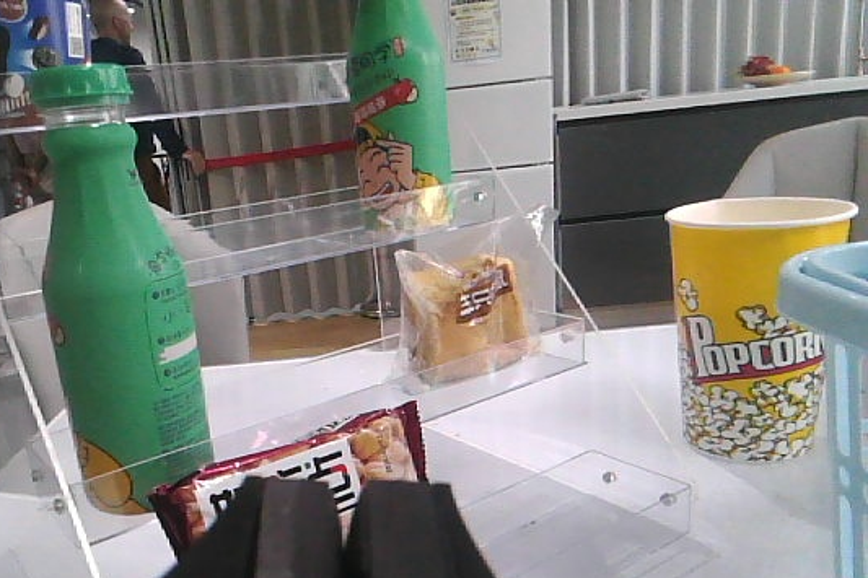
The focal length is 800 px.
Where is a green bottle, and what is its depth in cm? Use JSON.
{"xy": [119, 293], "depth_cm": 35.5}
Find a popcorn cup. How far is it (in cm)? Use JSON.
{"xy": [746, 328], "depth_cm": 54.7}
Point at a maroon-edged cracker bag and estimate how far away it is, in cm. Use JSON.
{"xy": [316, 463], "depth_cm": 37.7}
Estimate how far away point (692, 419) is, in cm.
60.7
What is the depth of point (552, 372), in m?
0.520
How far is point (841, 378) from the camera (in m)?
0.350
